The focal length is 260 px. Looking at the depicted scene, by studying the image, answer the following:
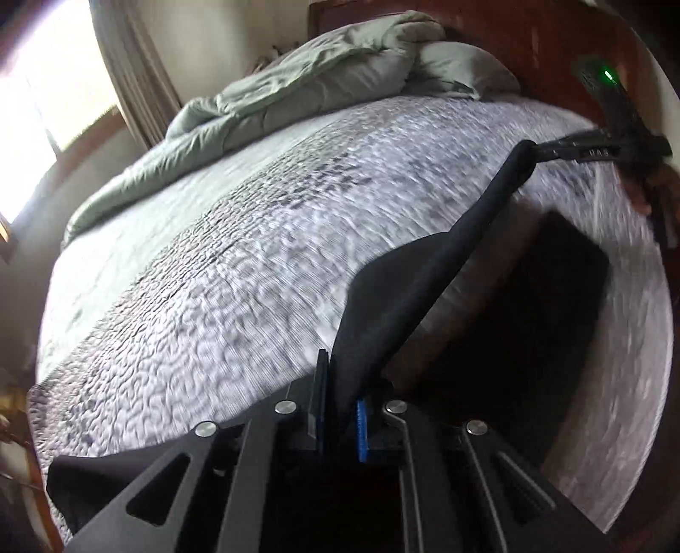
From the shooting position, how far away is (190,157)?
0.685 meters

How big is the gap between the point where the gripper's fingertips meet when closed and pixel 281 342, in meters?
0.137

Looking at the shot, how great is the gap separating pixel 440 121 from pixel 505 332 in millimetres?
511

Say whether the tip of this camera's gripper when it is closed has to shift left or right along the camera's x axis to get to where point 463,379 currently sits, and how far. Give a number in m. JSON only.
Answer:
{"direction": "right", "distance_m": 0.105}

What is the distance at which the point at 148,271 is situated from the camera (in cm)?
43.4

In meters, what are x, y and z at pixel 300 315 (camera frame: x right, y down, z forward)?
(-0.040, 0.027, 0.268)

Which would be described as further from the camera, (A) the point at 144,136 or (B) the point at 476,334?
(A) the point at 144,136

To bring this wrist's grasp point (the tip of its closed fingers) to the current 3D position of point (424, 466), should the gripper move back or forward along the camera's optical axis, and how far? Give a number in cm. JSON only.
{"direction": "back", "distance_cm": 7.8}

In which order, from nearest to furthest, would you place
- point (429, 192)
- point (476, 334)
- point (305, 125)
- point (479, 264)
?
1. point (476, 334)
2. point (479, 264)
3. point (429, 192)
4. point (305, 125)

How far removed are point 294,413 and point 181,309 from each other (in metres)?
0.326

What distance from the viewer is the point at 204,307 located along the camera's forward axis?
0.312 metres

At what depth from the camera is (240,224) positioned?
419mm

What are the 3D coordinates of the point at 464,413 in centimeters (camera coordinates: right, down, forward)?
(10.0, 10.0, 17.6)

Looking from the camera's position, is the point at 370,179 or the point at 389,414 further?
the point at 370,179

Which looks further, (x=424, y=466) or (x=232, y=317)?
(x=232, y=317)

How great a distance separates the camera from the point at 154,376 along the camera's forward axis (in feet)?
0.866

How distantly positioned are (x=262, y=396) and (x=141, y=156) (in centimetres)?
176.9

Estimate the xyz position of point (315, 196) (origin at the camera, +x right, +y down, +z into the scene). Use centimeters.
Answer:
(-3.7, -14.9, 39.9)

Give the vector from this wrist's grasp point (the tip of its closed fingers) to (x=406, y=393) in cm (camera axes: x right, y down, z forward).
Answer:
(5.5, 5.0, 6.7)

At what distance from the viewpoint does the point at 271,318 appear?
0.898 ft

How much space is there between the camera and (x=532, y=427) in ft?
0.496

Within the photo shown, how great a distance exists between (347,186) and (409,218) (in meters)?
0.131

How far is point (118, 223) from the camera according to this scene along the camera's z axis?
695mm

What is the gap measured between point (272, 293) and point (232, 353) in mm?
82

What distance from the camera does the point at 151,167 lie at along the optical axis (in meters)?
0.697

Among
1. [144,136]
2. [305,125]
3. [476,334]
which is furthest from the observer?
[144,136]

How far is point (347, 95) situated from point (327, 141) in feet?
0.878
